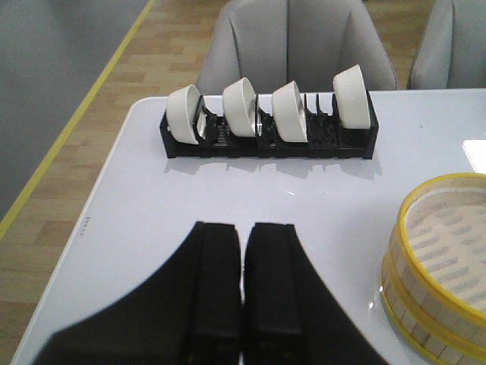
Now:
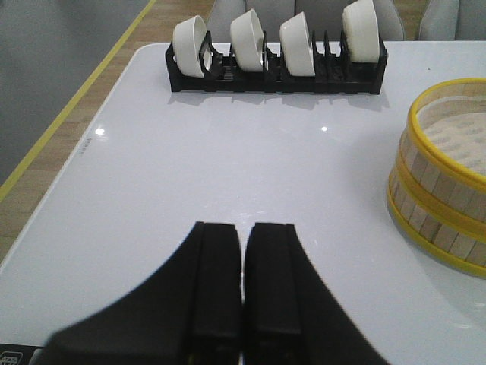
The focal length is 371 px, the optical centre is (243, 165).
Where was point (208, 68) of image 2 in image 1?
[202, 134]
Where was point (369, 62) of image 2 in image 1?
[361, 129]
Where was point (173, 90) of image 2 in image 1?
[169, 156]
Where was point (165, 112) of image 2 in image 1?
[161, 183]
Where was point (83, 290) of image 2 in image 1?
out of view
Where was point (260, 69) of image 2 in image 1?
[253, 135]
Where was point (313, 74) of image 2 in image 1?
[305, 140]
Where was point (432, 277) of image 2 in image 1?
out of view
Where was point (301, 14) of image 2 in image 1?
[291, 84]
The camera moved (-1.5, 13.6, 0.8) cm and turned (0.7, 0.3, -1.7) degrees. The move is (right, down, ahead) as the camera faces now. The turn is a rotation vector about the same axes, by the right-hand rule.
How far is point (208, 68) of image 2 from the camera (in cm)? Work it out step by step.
Same point in image 1: (202, 134)
Lens distortion: small
Without the rotation = (202, 134) rotated by (-0.7, -0.3, 1.7) degrees = (201, 137)
Disparity in y = 137 - 68 = 69 px
Pixels from centre = 137 - 165 = -28 px
Depth = (focal length · move down - pixels from centre · move ahead) / disparity = (371 · 13.6 - (-28) · 0.8) / 69 = (5045.6 - (-22.4)) / 69 = 5068 / 69 = 73.4 cm
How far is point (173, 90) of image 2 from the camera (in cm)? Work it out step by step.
Same point in image 1: (169, 156)
Lens distortion: small
Without the rotation = (169, 156) rotated by (-0.7, -0.3, 1.7) degrees = (167, 158)
Disparity in y = 158 - 90 = 68 px
Pixels from centre = 158 - 165 = -7 px
Depth = (focal length · move down - pixels from centre · move ahead) / disparity = (371 · 13.6 - (-7) · 0.8) / 68 = (5045.6 - (-5.6)) / 68 = 5051.2 / 68 = 74.3 cm
